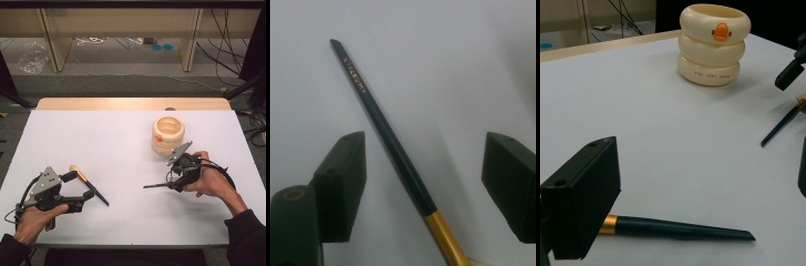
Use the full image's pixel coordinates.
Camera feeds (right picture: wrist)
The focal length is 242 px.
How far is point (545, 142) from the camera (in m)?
0.240
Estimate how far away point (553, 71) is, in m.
0.354
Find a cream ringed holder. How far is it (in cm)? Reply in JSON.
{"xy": [713, 48], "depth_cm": 32.9}
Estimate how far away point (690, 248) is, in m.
0.174
